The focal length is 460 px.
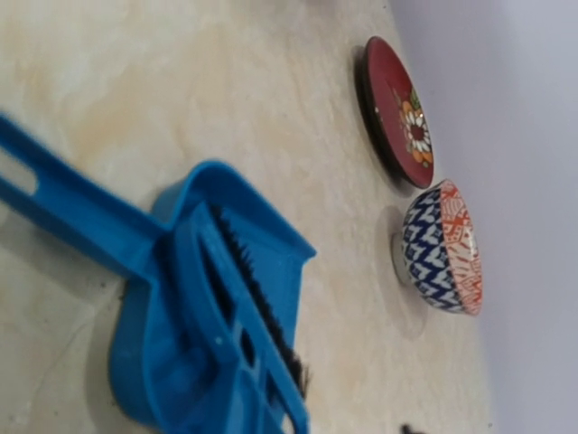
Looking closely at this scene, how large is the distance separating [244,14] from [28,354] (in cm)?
23.3

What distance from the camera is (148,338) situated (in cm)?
14.0

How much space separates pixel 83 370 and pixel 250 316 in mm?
67

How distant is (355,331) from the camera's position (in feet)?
1.001

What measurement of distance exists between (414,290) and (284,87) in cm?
22.7

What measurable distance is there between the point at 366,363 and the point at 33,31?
0.900 ft

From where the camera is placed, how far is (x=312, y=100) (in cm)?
32.9

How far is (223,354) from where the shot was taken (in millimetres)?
148

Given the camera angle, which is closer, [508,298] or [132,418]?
[132,418]

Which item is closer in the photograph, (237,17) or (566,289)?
(237,17)

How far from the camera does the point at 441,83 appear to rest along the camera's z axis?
0.603m

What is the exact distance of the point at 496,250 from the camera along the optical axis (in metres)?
0.583

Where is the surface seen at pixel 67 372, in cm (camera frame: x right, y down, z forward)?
(-7.1, 5.1, 13.9)

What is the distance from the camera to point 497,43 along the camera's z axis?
1.825 ft

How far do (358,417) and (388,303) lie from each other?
0.104 m

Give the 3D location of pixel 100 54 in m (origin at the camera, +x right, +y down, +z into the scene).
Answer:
(-0.076, -0.067, 0.177)

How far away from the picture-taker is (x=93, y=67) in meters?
0.173

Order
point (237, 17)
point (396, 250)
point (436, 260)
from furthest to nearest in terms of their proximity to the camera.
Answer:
1. point (396, 250)
2. point (436, 260)
3. point (237, 17)

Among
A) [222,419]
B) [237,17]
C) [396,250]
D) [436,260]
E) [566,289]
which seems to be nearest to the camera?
[222,419]

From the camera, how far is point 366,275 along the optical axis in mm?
336

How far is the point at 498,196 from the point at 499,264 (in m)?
0.091

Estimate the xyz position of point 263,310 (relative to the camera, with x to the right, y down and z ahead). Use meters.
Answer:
(-0.009, 0.041, 0.199)

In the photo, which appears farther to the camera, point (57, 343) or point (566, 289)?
point (566, 289)
